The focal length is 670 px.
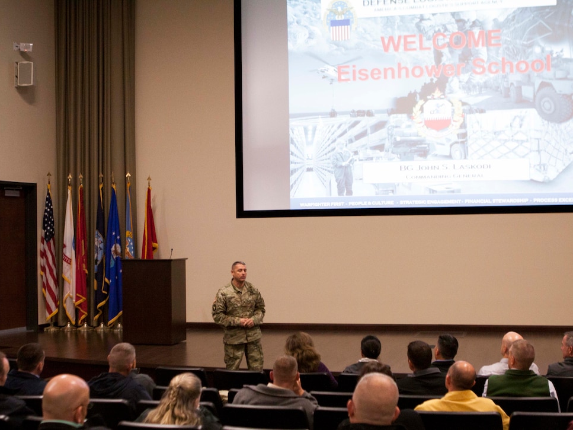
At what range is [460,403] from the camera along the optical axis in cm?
318

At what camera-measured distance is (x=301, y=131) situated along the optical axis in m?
8.95

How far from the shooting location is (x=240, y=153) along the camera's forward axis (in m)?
9.31

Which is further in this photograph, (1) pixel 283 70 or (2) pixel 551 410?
(1) pixel 283 70

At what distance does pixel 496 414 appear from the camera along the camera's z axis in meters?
2.89

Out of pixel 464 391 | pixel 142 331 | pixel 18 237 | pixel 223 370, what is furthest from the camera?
pixel 18 237

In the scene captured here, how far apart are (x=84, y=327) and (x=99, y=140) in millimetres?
2713

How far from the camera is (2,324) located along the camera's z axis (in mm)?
9196

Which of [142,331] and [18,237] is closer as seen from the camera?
[142,331]

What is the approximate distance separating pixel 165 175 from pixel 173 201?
40 cm

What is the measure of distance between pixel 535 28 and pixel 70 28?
21.5 ft

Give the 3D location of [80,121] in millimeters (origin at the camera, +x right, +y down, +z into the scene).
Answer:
(-3042, -1373, 9873)

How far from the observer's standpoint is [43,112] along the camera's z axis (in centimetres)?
982

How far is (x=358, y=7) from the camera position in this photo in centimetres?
868

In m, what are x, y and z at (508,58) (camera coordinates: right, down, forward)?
(2.76, -1.95, 8.26)

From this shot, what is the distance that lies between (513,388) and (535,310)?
4.94m

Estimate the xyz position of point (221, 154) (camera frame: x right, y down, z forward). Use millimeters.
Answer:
(-913, -855, 9441)

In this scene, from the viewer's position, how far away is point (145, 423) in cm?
277

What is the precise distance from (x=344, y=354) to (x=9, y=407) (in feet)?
14.5

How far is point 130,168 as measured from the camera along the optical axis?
32.0 feet

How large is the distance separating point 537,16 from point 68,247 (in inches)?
276

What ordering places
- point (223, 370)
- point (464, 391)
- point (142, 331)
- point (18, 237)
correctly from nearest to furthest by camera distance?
point (464, 391), point (223, 370), point (142, 331), point (18, 237)

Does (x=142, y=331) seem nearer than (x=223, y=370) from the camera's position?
No
